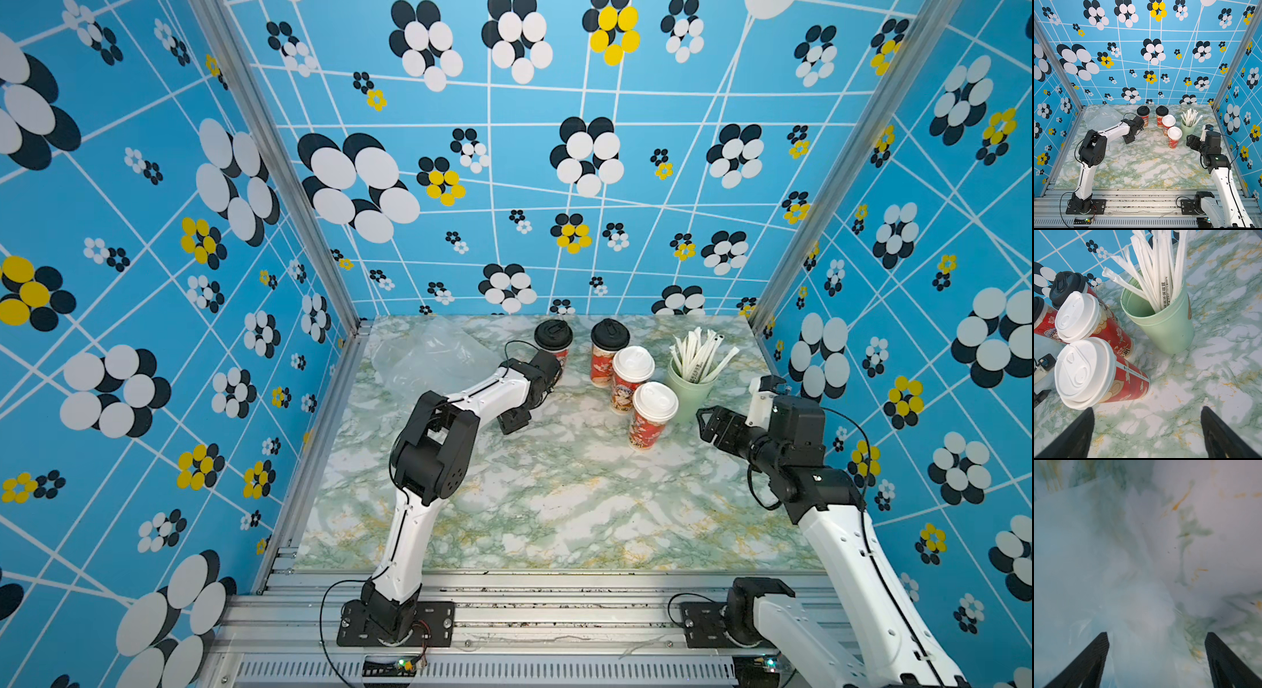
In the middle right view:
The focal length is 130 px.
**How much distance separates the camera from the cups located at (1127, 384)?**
Roughly 18.9 cm

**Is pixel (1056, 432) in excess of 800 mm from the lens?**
No

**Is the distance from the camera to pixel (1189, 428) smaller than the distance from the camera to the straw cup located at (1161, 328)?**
No

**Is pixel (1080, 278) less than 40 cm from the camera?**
Yes

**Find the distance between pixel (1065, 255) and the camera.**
Roughly 43.1 cm

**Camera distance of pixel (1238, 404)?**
Roughly 22.9 cm

